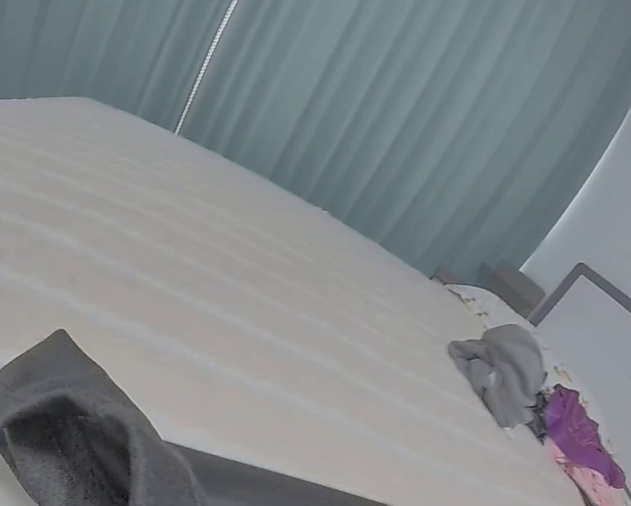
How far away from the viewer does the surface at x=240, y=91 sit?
1.52 m.
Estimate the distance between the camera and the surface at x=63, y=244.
0.28 m.
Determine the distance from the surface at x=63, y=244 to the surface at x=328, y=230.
0.84 m.
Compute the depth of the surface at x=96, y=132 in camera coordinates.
0.74 m.
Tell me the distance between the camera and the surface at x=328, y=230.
1.09 m.
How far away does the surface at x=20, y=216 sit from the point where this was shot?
0.28 m.
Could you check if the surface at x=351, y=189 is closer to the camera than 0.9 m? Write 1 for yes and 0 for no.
0
